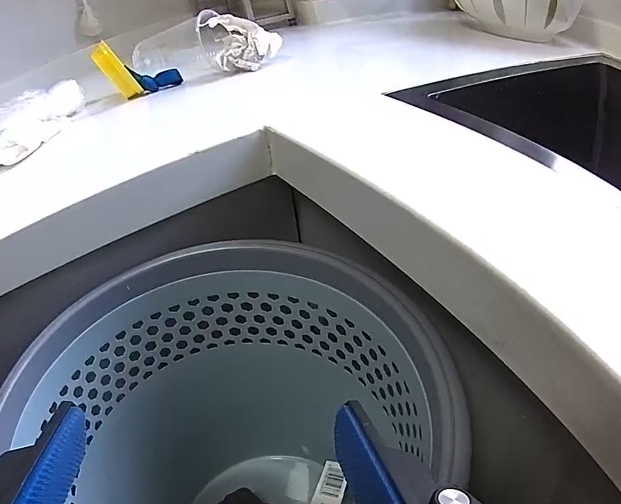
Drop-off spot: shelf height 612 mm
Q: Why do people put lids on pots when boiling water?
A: A lid keeps heat in, so the water boils faster.
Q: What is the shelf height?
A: 612 mm
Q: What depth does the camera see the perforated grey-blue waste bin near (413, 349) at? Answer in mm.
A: 217
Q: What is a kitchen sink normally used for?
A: Washing dishes and hands
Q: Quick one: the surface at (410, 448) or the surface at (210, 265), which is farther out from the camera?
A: surface at (210, 265)
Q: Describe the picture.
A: A gripper is held over a grey-blue basket with holes around its side, below a white corner counter with a clear container, white crumpled items, a yellow object and a dark recessed basin on it.
